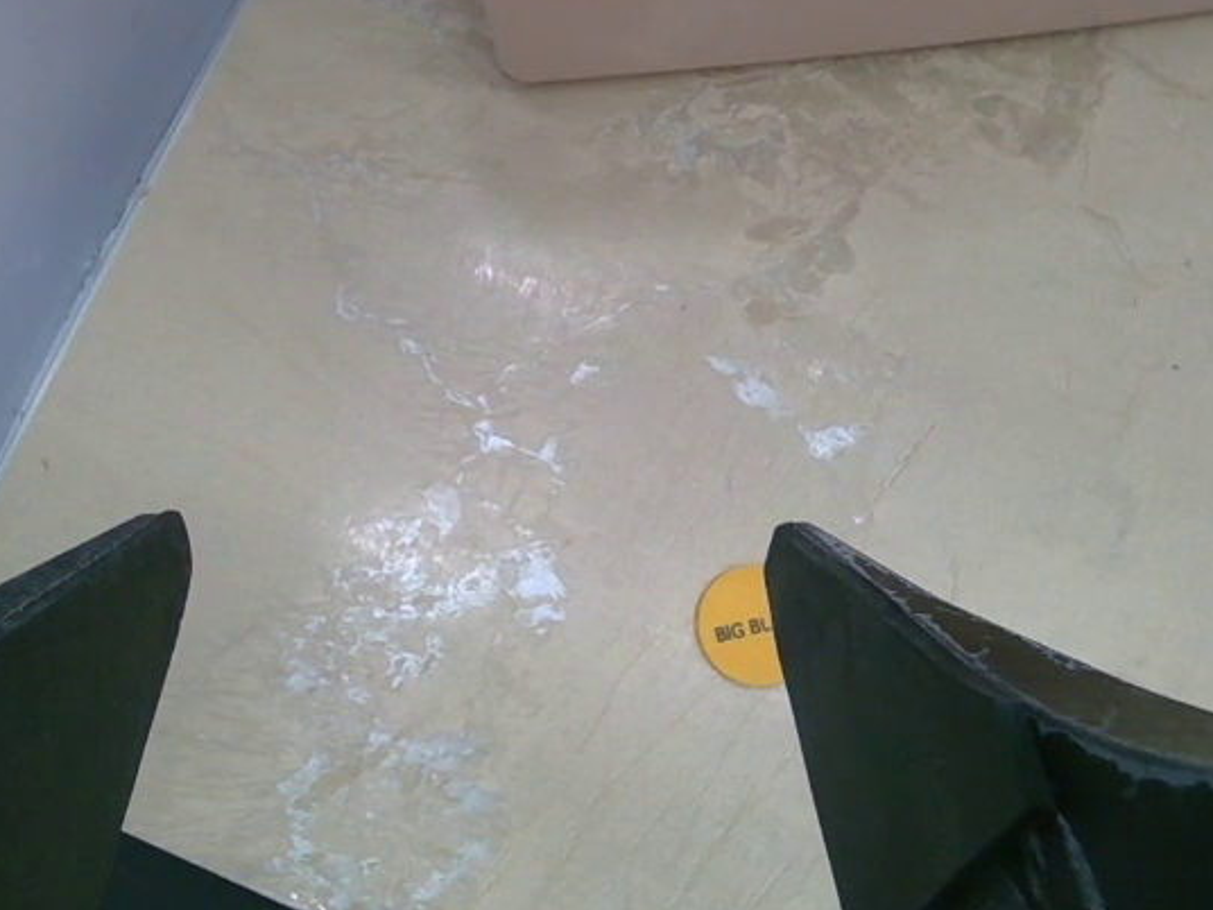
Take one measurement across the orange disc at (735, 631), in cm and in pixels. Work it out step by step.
Physical span ~ 4.6 cm
Edge pixels: (724, 570), (745, 686)
Span in the image = sqrt((745 - 724)**2 + (686 - 570)**2) = 118 px
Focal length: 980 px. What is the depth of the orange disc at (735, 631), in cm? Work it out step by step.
Depth = focal length * physical span / span in the image = 980 * 4.6 / 118 = 38.2 cm
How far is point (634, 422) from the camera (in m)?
0.417
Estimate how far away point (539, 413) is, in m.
0.419
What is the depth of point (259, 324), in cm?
43.2
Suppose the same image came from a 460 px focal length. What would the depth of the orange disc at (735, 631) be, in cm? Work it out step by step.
Depth = focal length * physical span / span in the image = 460 * 4.6 / 118 = 17.9 cm
